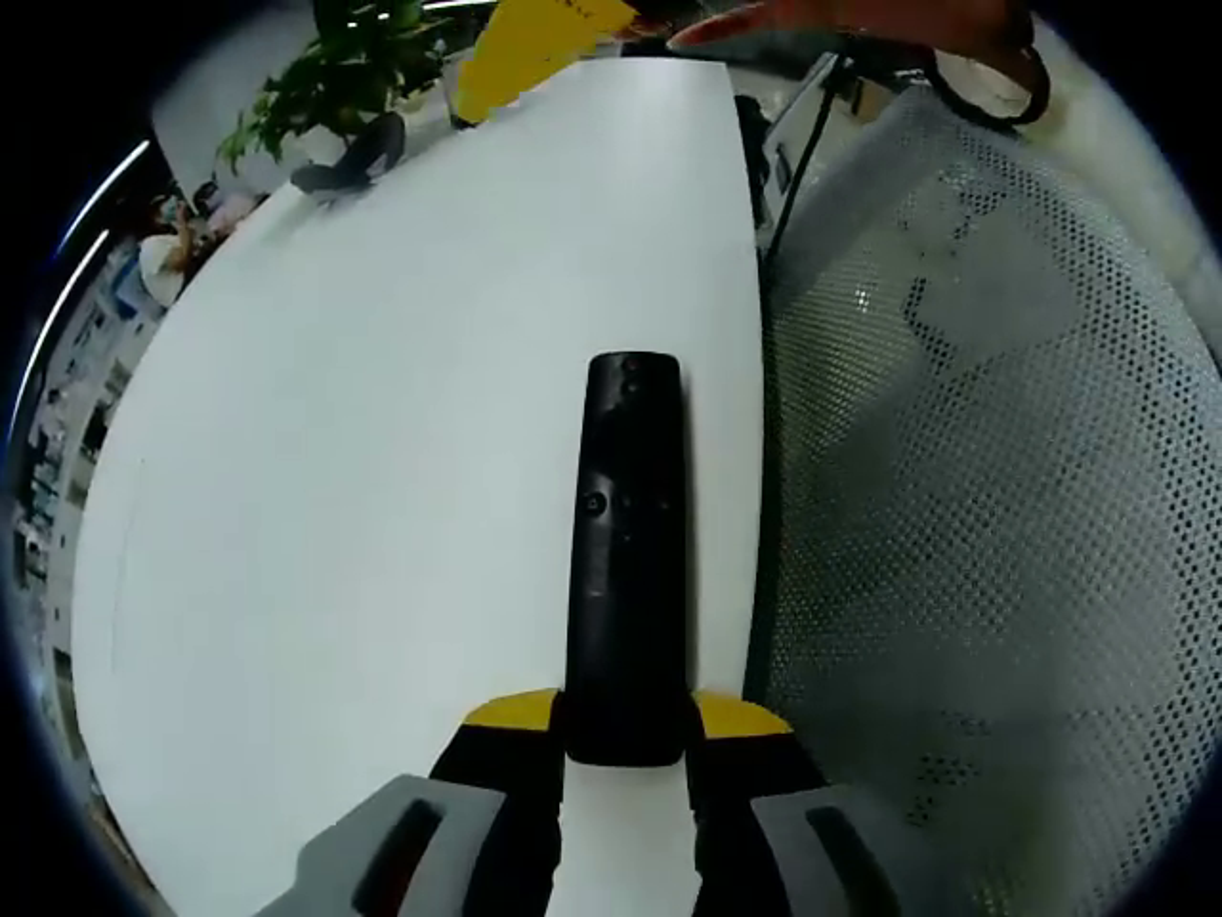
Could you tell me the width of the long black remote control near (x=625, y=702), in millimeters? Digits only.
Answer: 35
